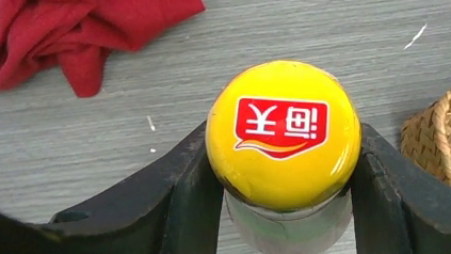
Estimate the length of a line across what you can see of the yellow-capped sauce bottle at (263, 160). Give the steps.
Physical size ~ 3.5 cm
Opposite edges: (209, 160), (356, 160)
Size in the image = 356 - 209 = 147 px
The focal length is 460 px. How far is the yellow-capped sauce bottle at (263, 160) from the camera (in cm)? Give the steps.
Depth = focal length * physical size / size in the image = 460 * 3.5 / 147 = 11.0 cm
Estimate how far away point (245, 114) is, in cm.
10.9
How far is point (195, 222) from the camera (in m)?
0.102
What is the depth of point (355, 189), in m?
0.131
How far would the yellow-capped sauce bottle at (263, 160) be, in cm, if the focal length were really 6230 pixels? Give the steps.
Depth = focal length * physical size / size in the image = 6230 * 3.5 / 147 = 148.3 cm
